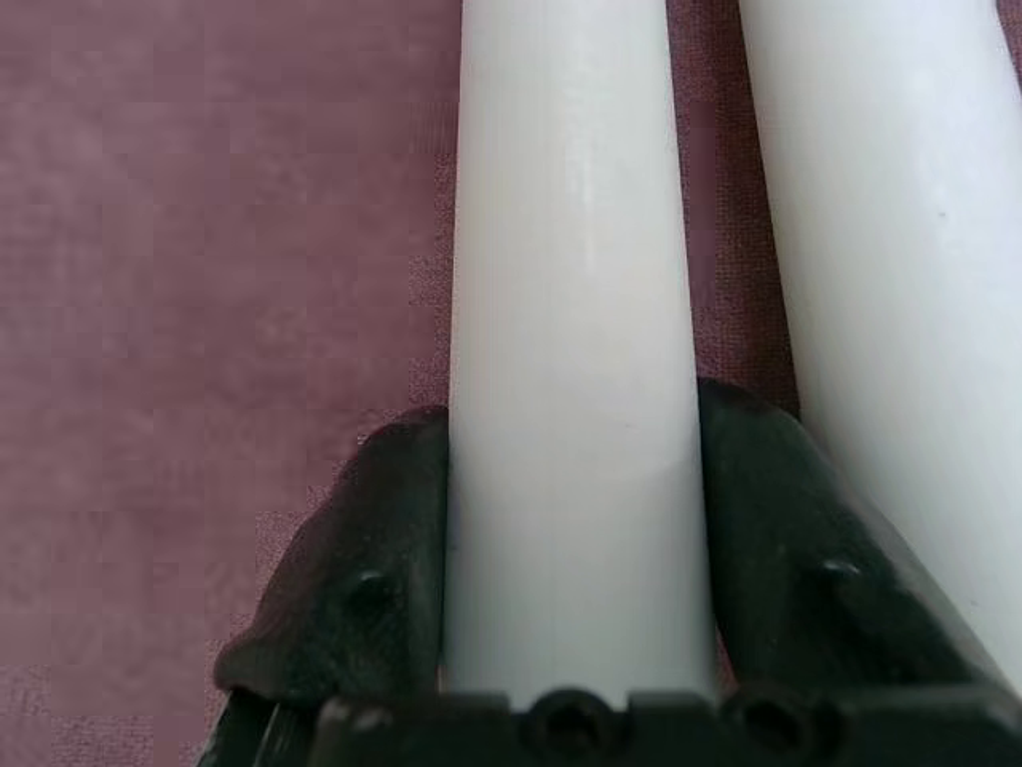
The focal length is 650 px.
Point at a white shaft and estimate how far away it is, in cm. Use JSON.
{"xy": [577, 558], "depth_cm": 7.4}
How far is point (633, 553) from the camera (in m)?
0.07
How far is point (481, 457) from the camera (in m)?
0.08
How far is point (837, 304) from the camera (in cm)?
8.8
